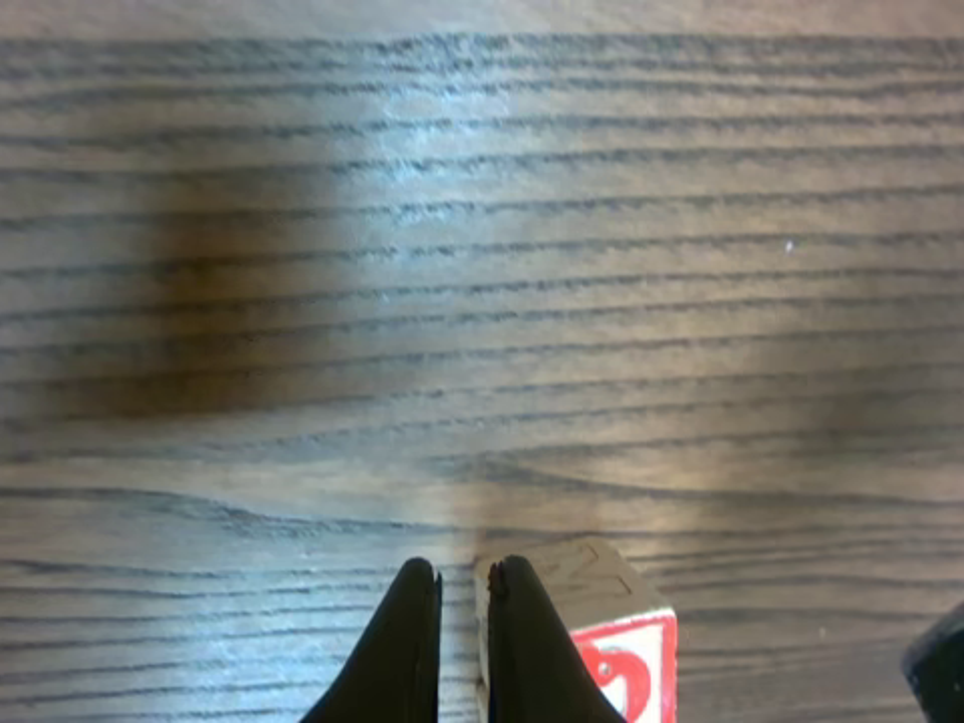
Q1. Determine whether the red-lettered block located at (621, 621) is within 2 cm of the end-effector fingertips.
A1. no

